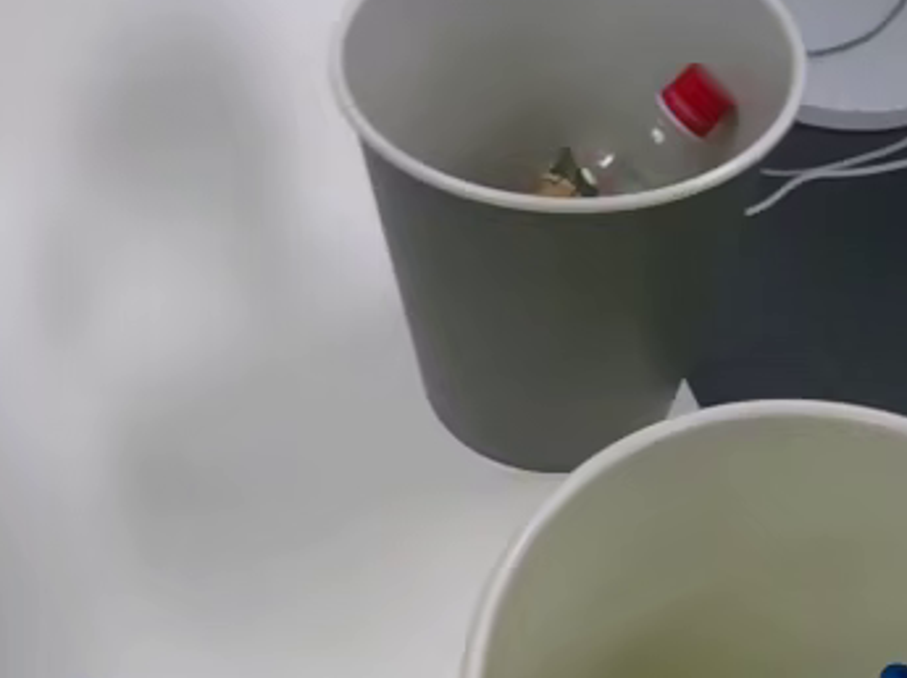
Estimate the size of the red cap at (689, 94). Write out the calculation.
True size ≈ 3.0 cm
Opposite edges: (674, 79), (717, 122)
Size in the image = √((717 - 674)² + (122 - 79)²) = 61 px
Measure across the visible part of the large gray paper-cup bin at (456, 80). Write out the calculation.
True size ≈ 18.6 cm
Opposite edges: (387, 239), (790, 119)
Size in the image = √((790 - 387)² + (239 - 119)²) = 420 px
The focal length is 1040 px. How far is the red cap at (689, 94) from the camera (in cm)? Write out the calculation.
Depth = focal length · true size / size in the image = 1040 · 3.0 / 61 = 51.1 cm
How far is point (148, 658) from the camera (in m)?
0.534
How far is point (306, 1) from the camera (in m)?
0.883
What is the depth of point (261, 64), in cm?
83.3
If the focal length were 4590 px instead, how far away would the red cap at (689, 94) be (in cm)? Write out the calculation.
Depth = focal length · true size / size in the image = 4590 · 3.0 / 61 = 225.7 cm
